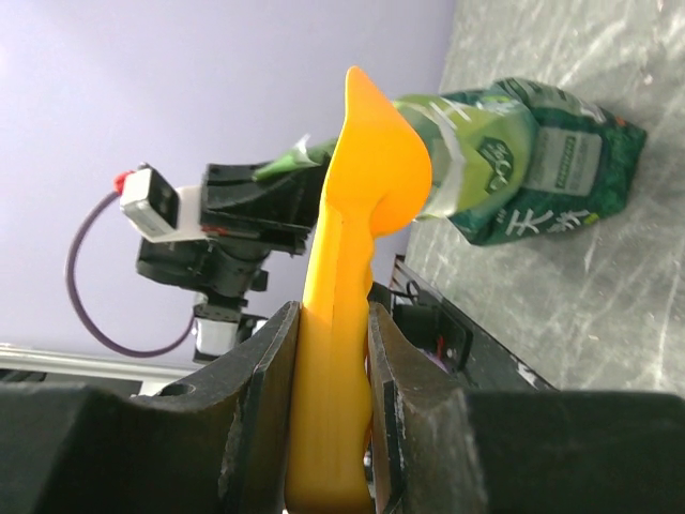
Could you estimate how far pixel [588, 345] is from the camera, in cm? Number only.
33.2
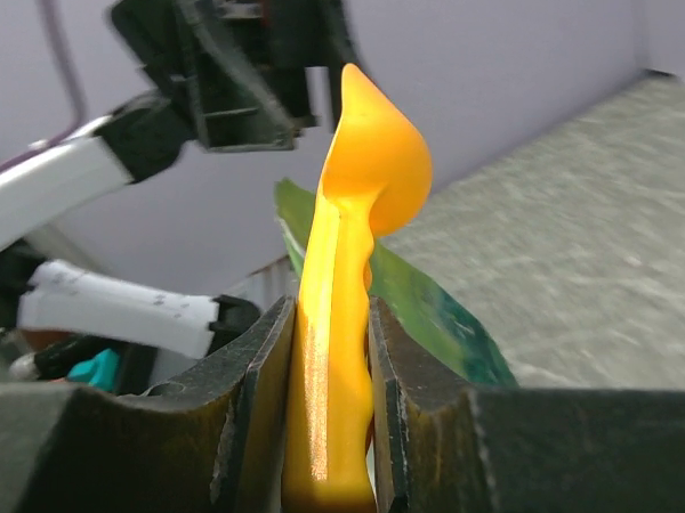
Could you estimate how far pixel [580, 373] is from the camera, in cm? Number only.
44.6
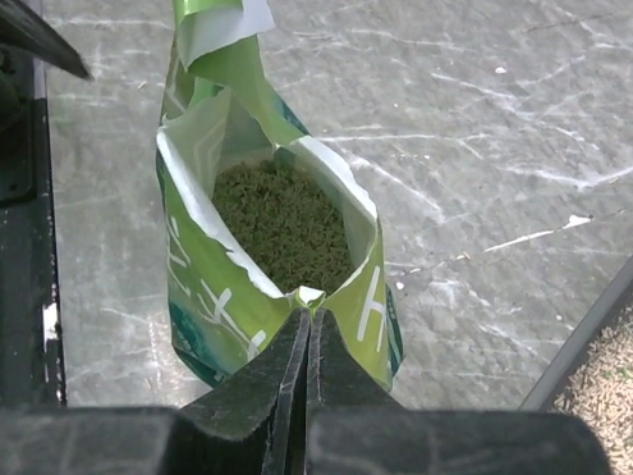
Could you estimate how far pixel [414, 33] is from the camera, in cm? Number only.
52.7
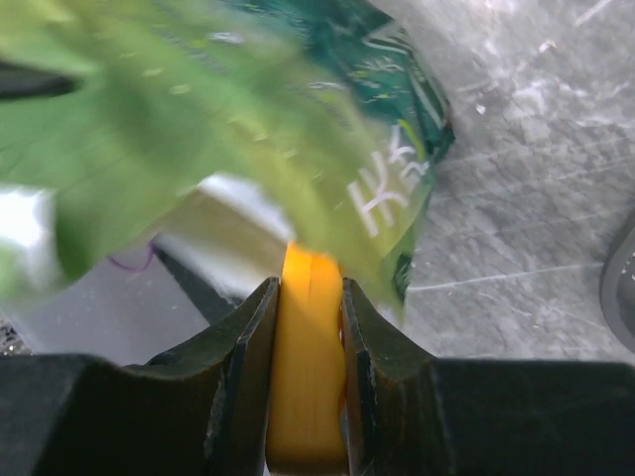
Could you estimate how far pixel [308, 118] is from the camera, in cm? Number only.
16.5
